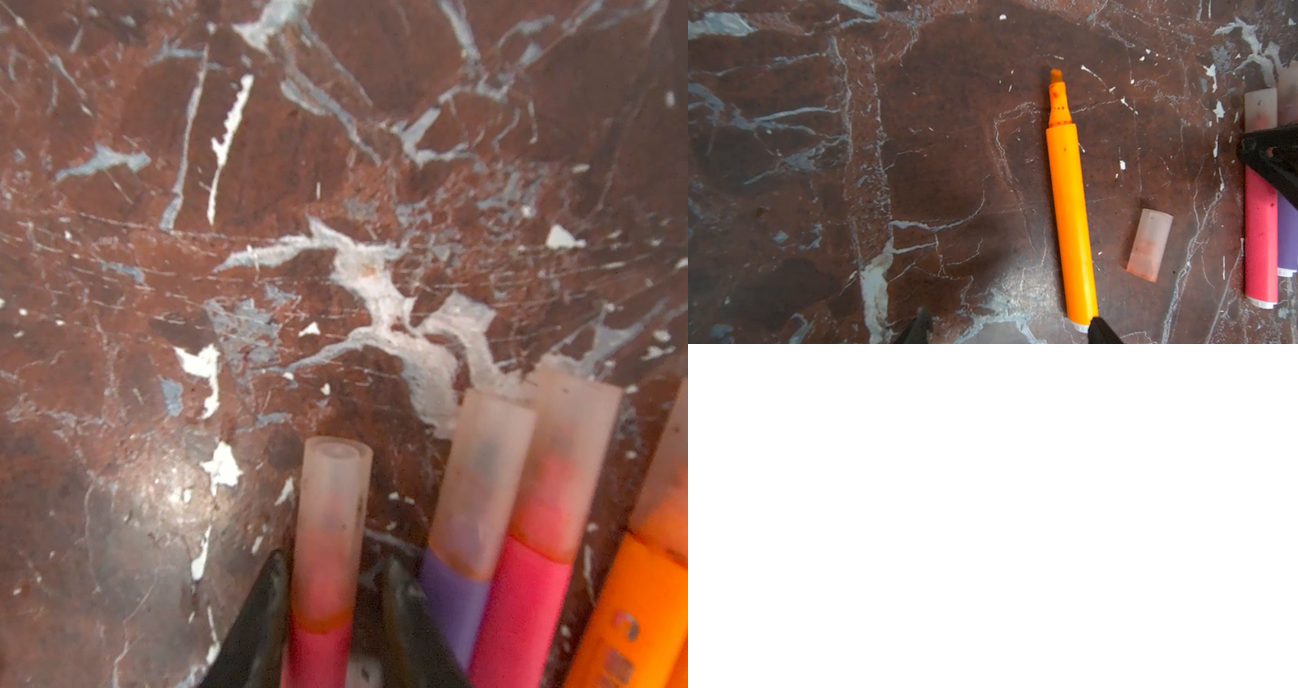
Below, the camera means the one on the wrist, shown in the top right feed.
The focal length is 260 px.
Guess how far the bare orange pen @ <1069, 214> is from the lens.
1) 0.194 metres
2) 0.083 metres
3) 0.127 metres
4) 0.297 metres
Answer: 3
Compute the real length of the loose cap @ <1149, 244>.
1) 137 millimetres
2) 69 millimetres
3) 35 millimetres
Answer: 3
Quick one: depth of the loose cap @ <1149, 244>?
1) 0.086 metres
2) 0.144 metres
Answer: 2
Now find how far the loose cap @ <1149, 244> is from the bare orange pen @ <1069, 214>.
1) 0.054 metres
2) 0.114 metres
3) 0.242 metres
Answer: 1
